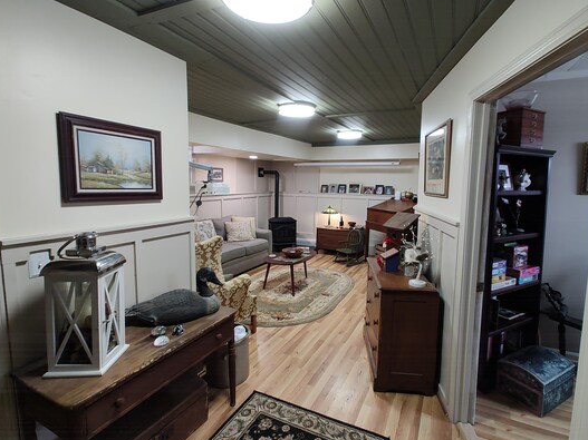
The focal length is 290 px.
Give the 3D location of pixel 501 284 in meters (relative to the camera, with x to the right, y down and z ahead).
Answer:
(1.60, 0.49, 2.10)

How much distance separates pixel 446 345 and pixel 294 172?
5782 mm

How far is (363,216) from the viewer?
21.5 feet

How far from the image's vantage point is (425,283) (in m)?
2.13

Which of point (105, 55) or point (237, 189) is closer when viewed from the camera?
point (105, 55)

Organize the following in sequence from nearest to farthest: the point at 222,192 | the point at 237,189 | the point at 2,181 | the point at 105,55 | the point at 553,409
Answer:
the point at 2,181, the point at 105,55, the point at 553,409, the point at 222,192, the point at 237,189

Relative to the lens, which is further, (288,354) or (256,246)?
(256,246)

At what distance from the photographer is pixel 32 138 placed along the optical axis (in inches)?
55.2

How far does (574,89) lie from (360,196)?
4.38 m

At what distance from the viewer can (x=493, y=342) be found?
2.17 m

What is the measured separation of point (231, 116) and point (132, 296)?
2649mm

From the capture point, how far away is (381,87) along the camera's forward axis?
252cm

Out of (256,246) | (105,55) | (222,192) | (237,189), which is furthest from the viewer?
(237,189)

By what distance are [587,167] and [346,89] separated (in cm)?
219

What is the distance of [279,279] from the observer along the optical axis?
15.4 feet

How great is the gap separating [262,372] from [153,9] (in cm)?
258

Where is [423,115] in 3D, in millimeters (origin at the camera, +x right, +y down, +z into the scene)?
(1352, -1093, 2853)

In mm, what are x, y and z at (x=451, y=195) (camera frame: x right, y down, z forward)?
(1134, -180, 1972)

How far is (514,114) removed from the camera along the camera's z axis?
208 centimetres

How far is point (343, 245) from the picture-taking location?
6079 millimetres

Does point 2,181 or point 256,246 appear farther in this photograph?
point 256,246

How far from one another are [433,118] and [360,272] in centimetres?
325

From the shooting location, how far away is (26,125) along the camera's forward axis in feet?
4.52
